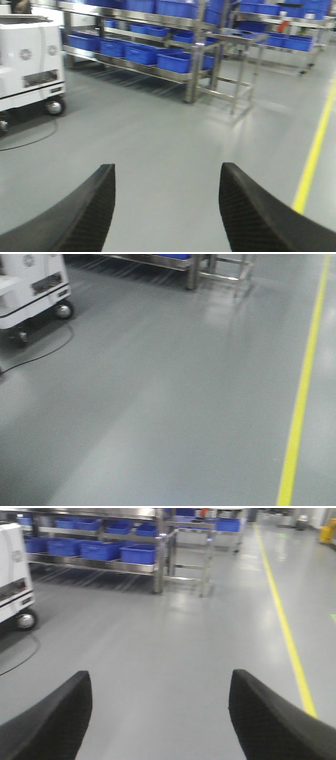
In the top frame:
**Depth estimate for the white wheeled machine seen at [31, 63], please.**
Maybe 1818 millimeters.

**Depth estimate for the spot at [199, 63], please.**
Maybe 2723 millimeters.

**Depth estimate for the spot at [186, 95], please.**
Maybe 2907 millimeters.

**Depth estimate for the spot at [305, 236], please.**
Maybe 65 millimeters.

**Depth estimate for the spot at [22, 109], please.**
Maybe 2487 millimeters.

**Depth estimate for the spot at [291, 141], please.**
Maybe 2292 millimeters.

